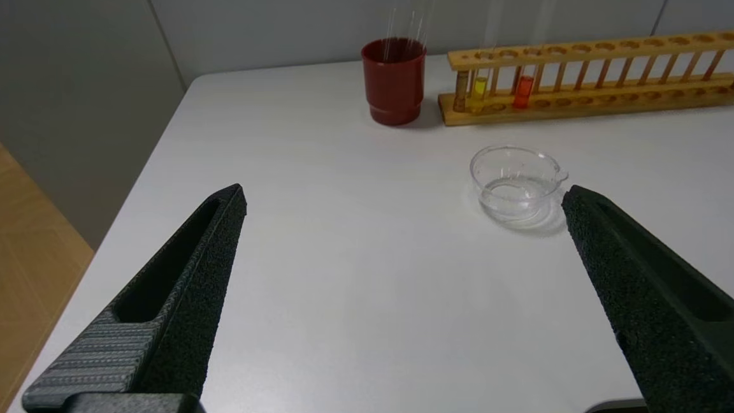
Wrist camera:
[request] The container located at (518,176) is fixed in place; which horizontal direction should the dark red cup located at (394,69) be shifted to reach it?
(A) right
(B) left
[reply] A
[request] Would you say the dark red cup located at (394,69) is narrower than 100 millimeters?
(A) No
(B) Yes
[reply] B
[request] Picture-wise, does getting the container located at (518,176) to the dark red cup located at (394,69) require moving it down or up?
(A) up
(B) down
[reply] A
